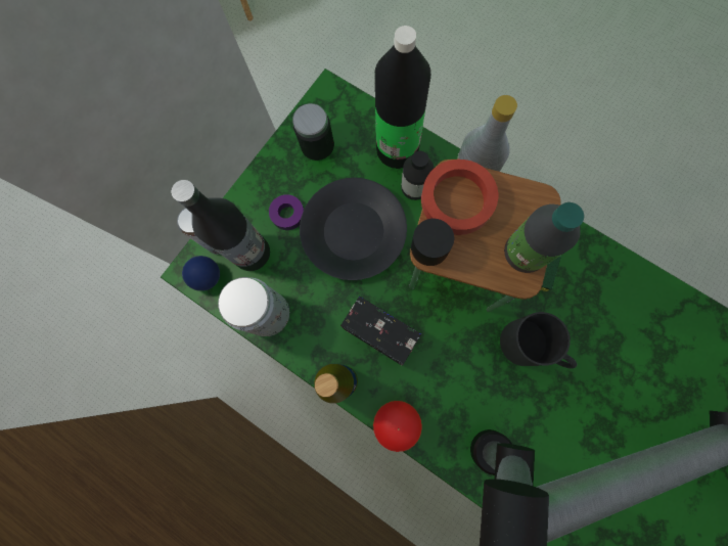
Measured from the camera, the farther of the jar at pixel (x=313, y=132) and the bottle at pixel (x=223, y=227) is the jar.
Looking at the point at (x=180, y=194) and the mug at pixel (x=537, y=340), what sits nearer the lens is the point at (x=180, y=194).
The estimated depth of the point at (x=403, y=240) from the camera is 0.833 m.
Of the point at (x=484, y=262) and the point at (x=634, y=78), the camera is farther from the point at (x=634, y=78).
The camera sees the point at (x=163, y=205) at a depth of 1.243 m.
